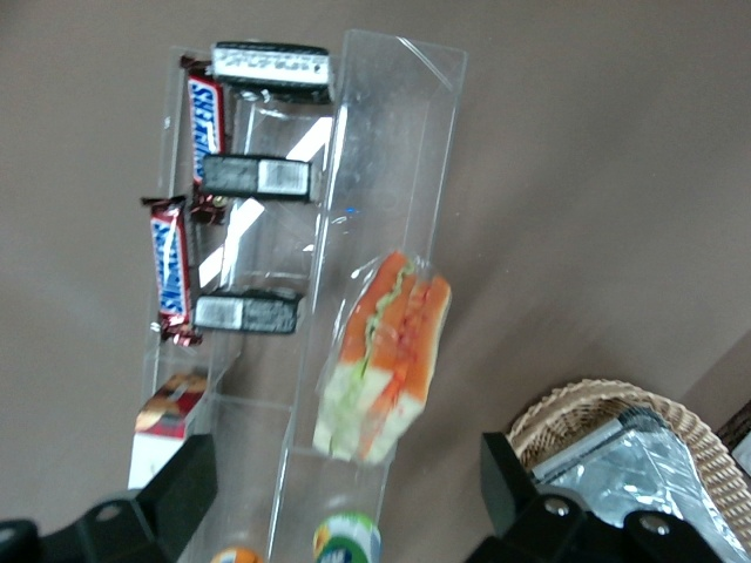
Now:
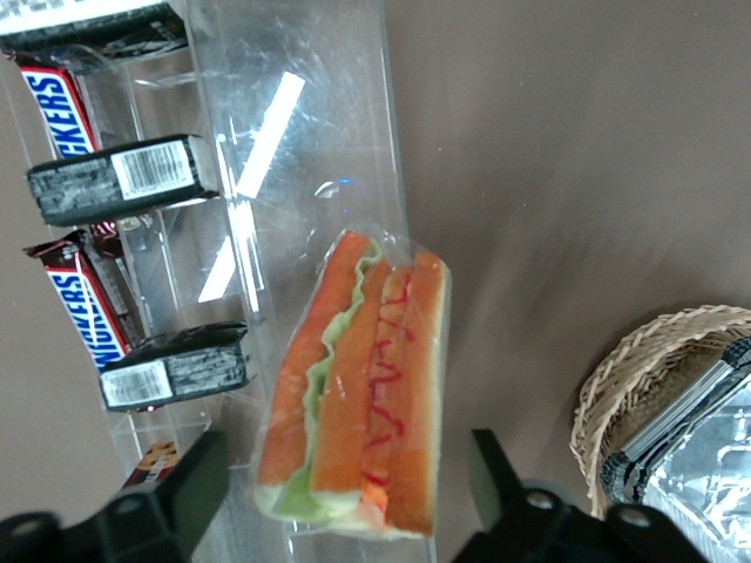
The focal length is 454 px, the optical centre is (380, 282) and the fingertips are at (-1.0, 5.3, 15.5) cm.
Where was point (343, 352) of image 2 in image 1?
[387, 314]
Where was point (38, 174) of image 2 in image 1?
[211, 159]
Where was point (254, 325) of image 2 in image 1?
[313, 294]
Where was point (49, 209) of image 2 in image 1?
[208, 183]
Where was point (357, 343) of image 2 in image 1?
[394, 313]
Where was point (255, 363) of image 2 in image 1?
[302, 321]
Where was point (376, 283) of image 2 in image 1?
[407, 286]
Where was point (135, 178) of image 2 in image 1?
[270, 179]
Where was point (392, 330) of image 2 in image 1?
[415, 313]
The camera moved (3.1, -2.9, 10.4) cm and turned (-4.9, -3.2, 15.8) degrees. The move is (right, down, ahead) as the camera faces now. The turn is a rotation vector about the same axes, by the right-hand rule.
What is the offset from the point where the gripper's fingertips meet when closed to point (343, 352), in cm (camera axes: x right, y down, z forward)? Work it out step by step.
Match in image 1: (387, 314)
Lens distortion: small
Without the rotation = (387, 314) rotated by (4.9, 3.2, -15.8) degrees = (415, 269)
Shift in y = 269 − 352 = -83 px
Pixels from centre = 269 − 282 = -13 px
Depth = (focal length × move down − pixels from centre × move ahead) / shift = (454 × (-2.9) − (-13) × 10.4) / (-83) = (-1316.6 − (-135.2)) / (-83) = -1181.4 / (-83) = 14.2 cm
Right of the camera = (x − centre x) × depth / focal length = (343 − 380) × 14.2 / 454 = -1.2 cm
Down from the camera = (y − centre y) × depth / focal length = (352 − 282) × 14.2 / 454 = 2.2 cm
From the fingertips = (right, down, depth) − fingertips = (-1.2, 2.2, 14.2) − (-1.0, 5.3, 15.5) = (-0.2, -3.1, -1.3) cm
Is that point where the fingertips would close? no
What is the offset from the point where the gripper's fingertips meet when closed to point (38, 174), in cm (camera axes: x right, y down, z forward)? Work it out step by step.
Match in image 1: (211, 159)
Lens distortion: small
Without the rotation = (211, 159) rotated by (4.9, 3.2, -15.8) degrees = (203, 168)
Shift in x = 203 − 38 = 165 px
Pixels from centre = 203 − 380 = -177 px
Depth = (focal length × move right − pixels from centre × move ahead) / shift = (454 × 3.1 − (-177) × 10.4) / 165 = (1407.4 − (-1840.8)) / 165 = 3248.2 / 165 = 19.7 cm
Right of the camera ≈ -15.1 cm
Down from the camera ≈ -4.8 cm
From the fingertips = (right, down, depth) − fingertips = (-15.1, -4.8, 19.7) − (-1.0, 5.3, 15.5) = (-14.1, -10.1, 4.2) cm
Is that point where the fingertips would close? no
